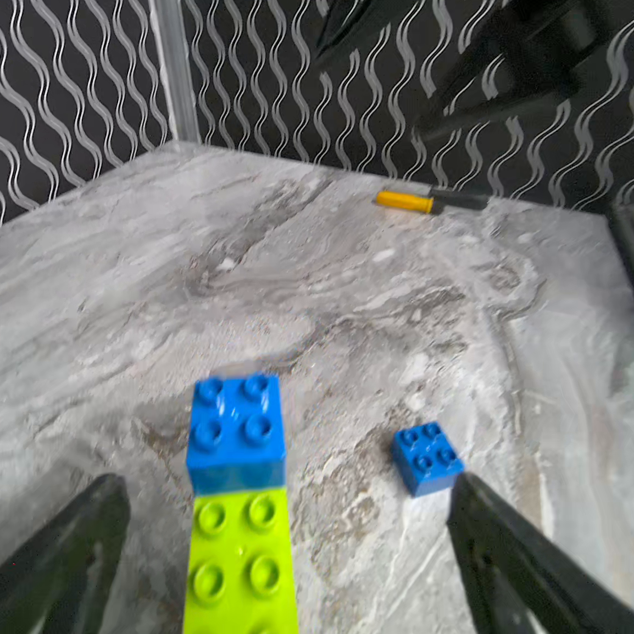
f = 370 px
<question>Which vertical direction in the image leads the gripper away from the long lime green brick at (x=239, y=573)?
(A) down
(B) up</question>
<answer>(B) up</answer>
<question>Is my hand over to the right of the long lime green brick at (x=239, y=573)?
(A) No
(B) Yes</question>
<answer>(B) Yes</answer>
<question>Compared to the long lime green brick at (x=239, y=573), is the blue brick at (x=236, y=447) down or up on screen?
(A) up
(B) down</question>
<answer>(A) up</answer>
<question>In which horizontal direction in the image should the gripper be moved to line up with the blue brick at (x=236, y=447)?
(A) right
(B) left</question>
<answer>(B) left</answer>
